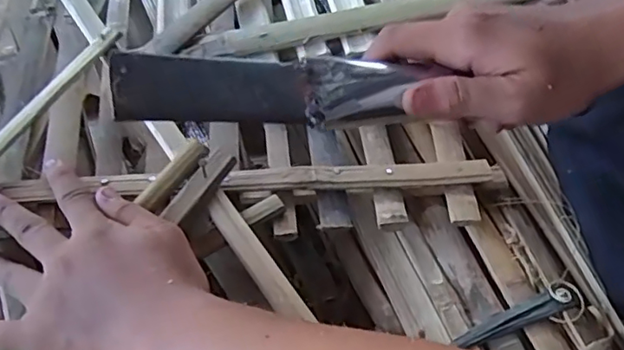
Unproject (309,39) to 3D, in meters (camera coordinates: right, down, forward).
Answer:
(-0.002, -0.106, 0.443)

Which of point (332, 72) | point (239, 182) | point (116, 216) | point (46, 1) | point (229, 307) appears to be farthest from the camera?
point (46, 1)

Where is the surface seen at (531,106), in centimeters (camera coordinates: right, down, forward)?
(10.7, -3.3, 27.7)

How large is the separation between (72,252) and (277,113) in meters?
0.141

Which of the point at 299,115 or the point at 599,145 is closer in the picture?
the point at 299,115

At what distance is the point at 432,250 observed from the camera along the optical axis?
0.402 m

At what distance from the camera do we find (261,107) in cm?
27.0

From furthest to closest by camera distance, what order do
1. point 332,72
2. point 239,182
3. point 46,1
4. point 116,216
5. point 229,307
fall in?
point 46,1 > point 239,182 > point 116,216 > point 332,72 > point 229,307

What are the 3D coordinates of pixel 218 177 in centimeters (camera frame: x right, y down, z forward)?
(-6.1, 0.1, 37.0)

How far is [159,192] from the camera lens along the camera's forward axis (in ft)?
1.186

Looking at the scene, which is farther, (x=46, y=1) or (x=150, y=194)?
(x=46, y=1)

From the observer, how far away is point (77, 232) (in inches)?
12.69

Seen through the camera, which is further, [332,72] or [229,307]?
[332,72]

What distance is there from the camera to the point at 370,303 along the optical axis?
405 millimetres

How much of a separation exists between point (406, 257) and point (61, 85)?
10.60 inches

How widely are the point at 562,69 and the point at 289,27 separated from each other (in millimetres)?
230

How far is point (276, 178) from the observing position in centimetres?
39.0

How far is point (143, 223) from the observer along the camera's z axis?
12.90 inches

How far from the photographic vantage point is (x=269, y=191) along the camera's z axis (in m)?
0.390

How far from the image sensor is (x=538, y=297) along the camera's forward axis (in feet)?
1.216

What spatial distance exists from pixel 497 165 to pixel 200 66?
25.6 centimetres

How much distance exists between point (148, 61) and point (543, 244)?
29.3cm

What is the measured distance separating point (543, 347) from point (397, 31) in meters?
0.219
